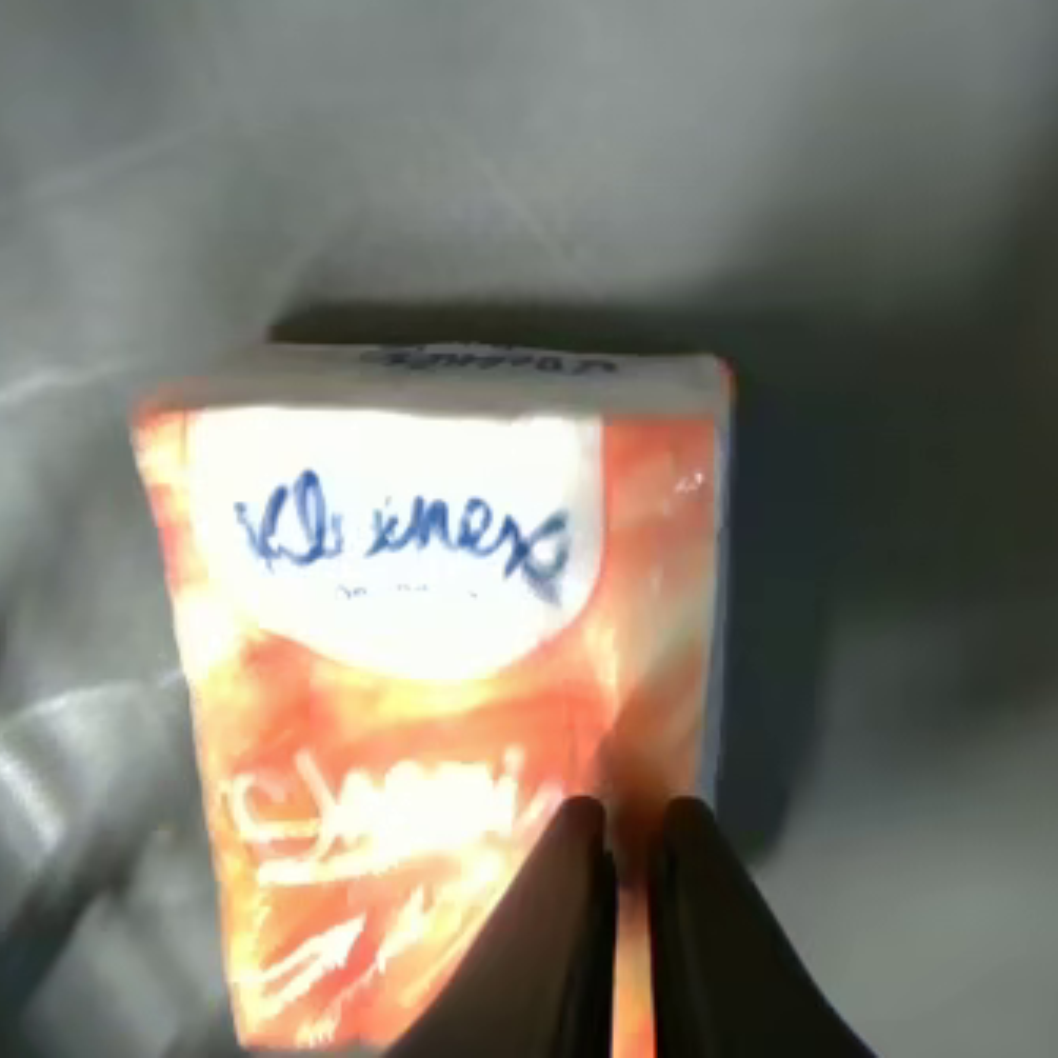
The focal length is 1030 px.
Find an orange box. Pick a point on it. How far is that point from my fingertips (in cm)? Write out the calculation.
Where the fingertips would meet: pixel (610, 853), depth ≈ 9.5 cm
Orange box: pixel (440, 506), depth ≈ 8.5 cm
Ahead = object depth - fingertip depth = 8.5 - 9.5 = -1.0 cm
Right of the fingertips ≈ -1.4 cm
Down from the fingertips ≈ -3.2 cm
Distance = √(ahead² + right² + down²) = √((-1.0)² + (-1.4)² + (-3.2)²) = 3.6 cm
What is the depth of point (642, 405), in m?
0.088
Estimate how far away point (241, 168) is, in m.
0.104
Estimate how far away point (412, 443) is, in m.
0.084
